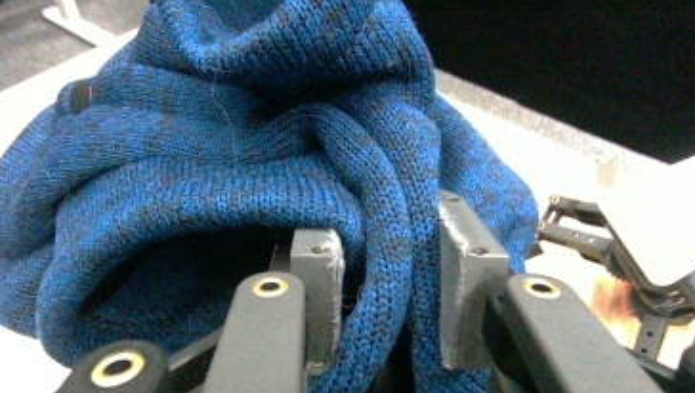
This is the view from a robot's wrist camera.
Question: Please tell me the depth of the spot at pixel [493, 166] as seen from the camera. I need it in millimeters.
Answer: 125

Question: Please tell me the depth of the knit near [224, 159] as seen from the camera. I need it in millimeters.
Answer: 94

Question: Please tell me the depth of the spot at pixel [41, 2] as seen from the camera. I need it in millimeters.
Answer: 1677

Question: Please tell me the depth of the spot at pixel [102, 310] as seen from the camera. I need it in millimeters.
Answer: 94

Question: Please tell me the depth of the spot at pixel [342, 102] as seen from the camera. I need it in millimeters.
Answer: 95

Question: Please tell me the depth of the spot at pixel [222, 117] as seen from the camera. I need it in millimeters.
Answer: 97

